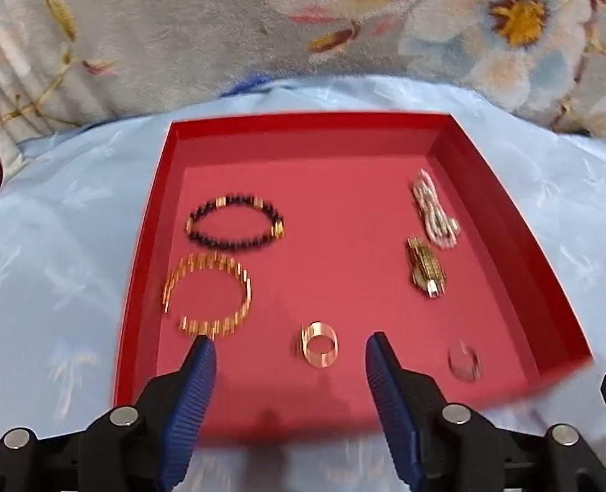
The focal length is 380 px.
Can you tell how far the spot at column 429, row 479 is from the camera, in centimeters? 6.3 cm.
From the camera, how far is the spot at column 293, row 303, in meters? 0.236 m.
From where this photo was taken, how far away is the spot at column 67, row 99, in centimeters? 37.4 cm.
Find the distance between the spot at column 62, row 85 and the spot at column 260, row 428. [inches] 16.9 in.
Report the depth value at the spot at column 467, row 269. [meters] 0.258 m.
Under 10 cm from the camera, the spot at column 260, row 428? No.
